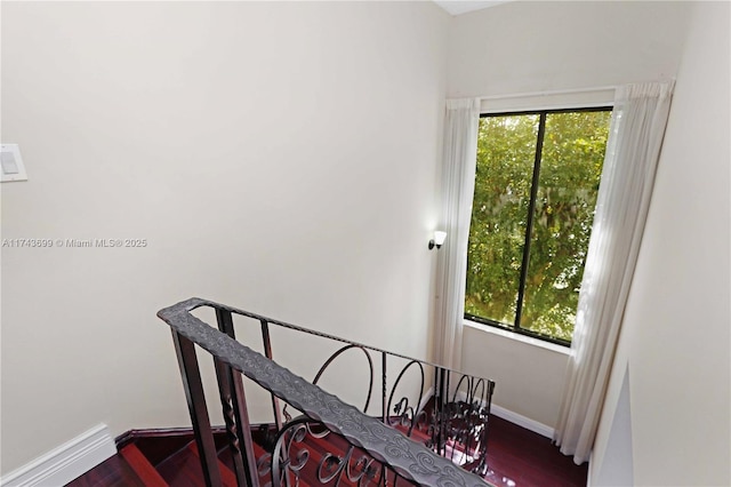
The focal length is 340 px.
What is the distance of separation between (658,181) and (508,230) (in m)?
1.46

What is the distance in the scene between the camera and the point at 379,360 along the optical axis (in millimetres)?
3445

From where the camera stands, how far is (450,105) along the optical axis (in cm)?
385

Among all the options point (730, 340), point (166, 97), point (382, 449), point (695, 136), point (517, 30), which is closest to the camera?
point (382, 449)

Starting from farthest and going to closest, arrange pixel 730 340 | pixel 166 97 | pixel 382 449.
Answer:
pixel 166 97 > pixel 730 340 > pixel 382 449

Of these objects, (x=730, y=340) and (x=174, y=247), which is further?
(x=174, y=247)

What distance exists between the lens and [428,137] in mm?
3680

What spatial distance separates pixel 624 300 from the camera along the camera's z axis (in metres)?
3.18

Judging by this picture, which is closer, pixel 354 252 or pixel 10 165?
pixel 10 165

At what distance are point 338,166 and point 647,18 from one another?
2.82 m

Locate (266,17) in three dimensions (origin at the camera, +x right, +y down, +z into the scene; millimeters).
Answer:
(-535, -1222, 1865)

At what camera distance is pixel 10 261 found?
1210mm

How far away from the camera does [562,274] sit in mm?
3807

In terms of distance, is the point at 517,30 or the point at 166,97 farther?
the point at 517,30

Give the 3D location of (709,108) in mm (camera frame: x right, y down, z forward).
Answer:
(1670, -656, 1670)

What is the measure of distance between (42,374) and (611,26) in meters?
4.45

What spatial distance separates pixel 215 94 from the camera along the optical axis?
1.69m

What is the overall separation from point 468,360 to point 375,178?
9.58 feet

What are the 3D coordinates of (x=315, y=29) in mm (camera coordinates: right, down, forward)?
(-309, -1334, 2145)

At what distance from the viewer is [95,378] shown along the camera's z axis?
1.50 metres

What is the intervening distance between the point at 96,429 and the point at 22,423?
0.90 ft

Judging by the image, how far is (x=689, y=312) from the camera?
142 centimetres

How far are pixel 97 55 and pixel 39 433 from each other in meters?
1.51
